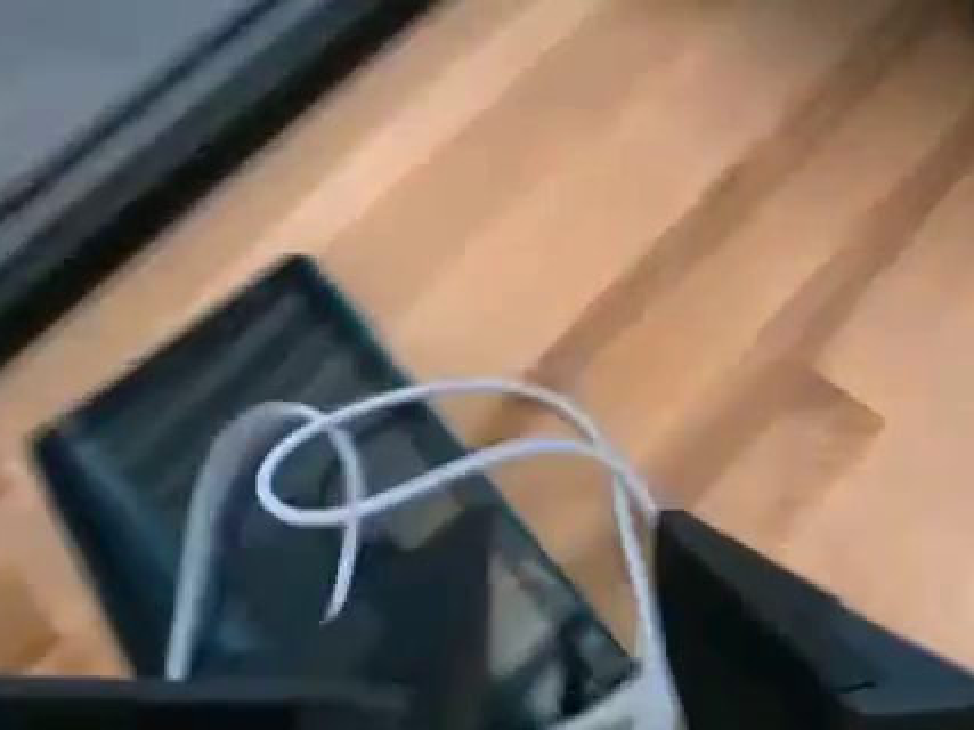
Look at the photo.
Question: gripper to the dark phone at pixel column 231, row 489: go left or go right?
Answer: left

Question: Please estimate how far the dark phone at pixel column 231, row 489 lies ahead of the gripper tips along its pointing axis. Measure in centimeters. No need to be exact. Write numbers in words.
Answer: twelve centimetres

